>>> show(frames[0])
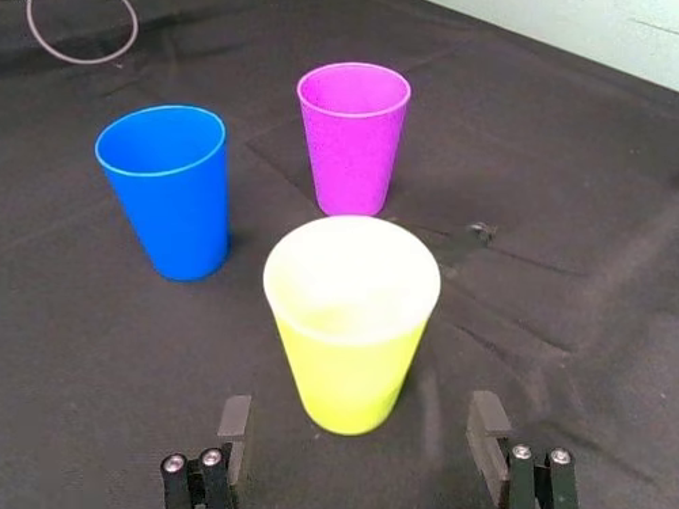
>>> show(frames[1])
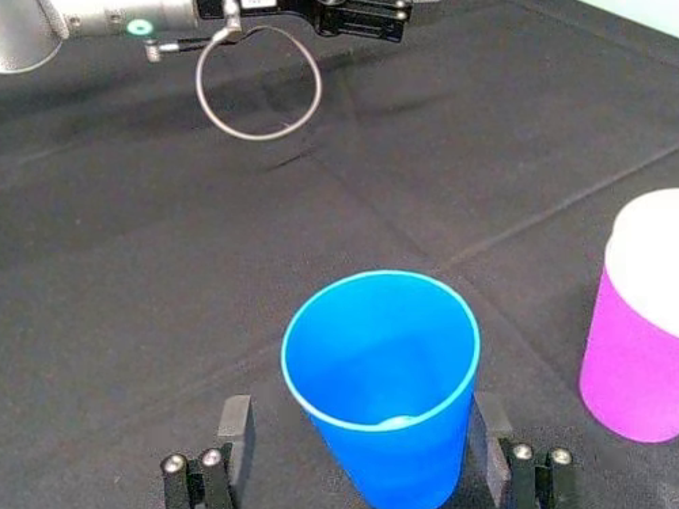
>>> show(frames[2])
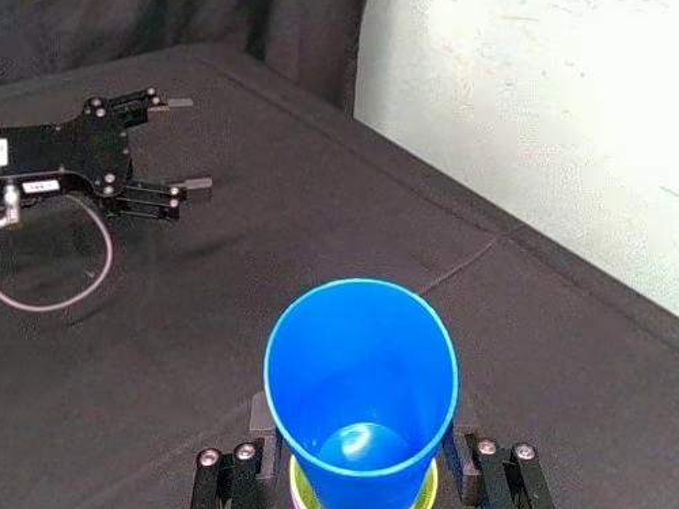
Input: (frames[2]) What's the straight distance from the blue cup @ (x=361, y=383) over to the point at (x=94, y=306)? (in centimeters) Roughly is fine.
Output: 30 cm
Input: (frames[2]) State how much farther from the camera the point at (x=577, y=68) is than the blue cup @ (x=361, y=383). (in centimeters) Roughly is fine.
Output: 49 cm
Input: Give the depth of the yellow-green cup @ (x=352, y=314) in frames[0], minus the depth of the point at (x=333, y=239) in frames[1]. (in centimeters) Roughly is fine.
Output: -9 cm
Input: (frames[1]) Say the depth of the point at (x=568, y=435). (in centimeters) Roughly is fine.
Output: 23 cm
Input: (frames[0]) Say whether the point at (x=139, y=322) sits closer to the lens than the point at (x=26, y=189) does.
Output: yep
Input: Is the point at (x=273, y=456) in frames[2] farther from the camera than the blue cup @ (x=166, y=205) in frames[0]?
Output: nope
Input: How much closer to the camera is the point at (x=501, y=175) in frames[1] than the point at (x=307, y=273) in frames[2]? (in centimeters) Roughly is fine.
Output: 10 cm
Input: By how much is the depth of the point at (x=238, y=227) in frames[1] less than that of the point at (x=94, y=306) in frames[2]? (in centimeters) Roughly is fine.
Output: 7 cm
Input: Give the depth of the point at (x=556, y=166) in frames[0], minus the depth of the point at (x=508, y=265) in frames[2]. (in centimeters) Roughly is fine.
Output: -9 cm
